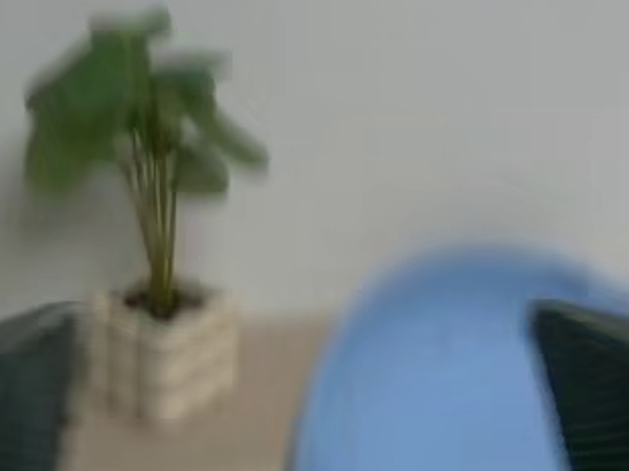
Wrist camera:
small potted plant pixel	<142, 156>
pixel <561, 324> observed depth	0.102 m.
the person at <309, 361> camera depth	Not in view.
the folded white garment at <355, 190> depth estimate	Folded white garment not visible.
